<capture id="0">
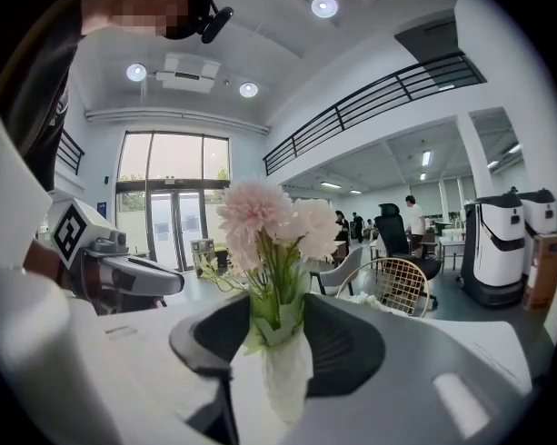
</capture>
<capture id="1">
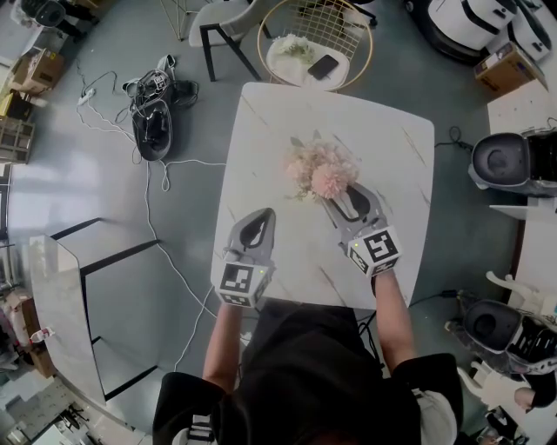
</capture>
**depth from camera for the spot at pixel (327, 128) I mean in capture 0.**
2.87 m

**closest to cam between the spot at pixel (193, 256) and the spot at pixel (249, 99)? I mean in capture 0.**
the spot at pixel (193, 256)

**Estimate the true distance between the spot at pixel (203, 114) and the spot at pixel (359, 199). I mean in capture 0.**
7.45 m

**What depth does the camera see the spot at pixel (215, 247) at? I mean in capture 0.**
4.00 m

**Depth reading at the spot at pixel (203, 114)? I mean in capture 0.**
3.38 m

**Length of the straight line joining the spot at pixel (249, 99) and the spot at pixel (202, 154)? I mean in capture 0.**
2.61 m

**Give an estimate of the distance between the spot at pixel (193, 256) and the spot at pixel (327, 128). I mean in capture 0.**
4.57 m

